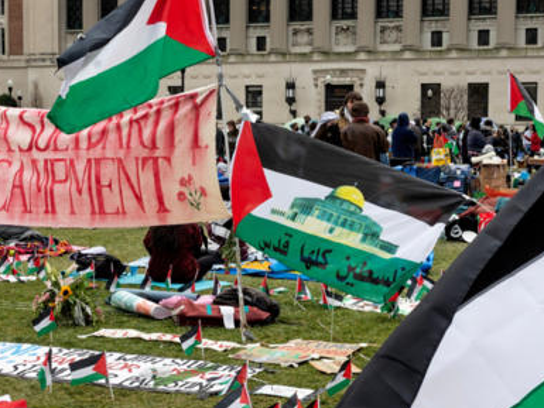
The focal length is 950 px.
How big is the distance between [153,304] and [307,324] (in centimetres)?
163

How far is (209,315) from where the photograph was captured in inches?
381

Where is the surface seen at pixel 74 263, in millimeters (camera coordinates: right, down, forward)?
(-2712, 815, 13190)

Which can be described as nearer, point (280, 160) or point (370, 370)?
point (370, 370)

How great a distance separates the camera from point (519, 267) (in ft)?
9.86

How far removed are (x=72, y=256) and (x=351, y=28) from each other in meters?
49.7

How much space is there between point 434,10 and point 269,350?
53.9m

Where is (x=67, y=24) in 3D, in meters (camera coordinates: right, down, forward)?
(-14.48, -12.70, 67.97)

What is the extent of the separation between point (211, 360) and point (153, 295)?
7.57ft

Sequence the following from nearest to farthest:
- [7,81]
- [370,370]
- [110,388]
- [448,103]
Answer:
[370,370] < [110,388] < [448,103] < [7,81]

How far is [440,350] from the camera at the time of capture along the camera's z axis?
2.93 m

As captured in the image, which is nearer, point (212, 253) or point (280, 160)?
point (280, 160)

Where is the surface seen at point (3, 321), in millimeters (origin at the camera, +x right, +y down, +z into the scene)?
(-2786, 1219, 10011)

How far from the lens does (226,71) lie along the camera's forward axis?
6584cm

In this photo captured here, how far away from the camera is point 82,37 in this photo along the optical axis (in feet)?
27.7

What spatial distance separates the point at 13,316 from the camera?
1022 centimetres

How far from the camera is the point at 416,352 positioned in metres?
2.96

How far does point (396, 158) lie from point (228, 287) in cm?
923

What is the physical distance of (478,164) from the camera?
20.7 m

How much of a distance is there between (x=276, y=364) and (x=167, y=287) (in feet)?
12.2

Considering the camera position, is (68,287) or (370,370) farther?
(68,287)

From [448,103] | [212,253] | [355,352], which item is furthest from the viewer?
[448,103]

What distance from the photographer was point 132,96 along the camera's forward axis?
8.30 metres
